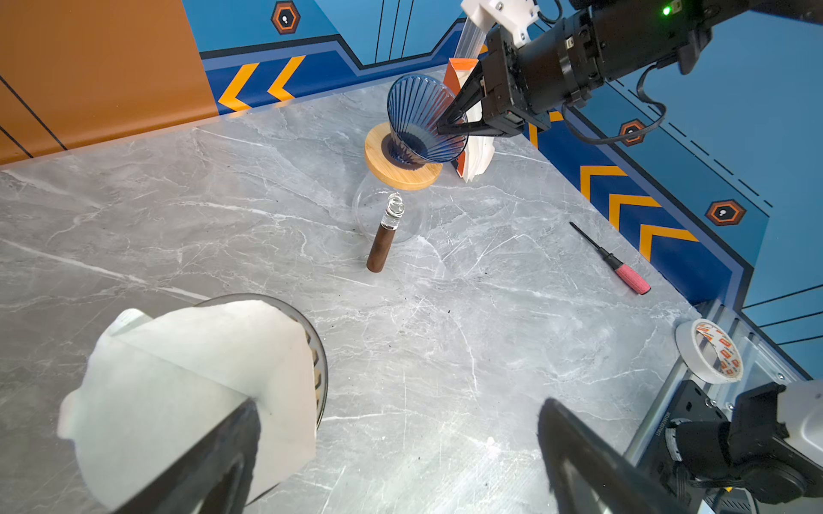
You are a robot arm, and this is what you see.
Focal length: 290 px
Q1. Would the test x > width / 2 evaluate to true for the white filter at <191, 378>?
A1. no

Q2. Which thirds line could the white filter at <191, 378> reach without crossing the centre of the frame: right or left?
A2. left

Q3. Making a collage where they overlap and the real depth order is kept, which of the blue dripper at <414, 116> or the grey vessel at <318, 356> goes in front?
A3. the grey vessel

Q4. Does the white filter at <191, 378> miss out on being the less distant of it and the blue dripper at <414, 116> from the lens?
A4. no

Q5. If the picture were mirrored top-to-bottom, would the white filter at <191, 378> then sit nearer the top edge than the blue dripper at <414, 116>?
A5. yes

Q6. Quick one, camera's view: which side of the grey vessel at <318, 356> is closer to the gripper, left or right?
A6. right

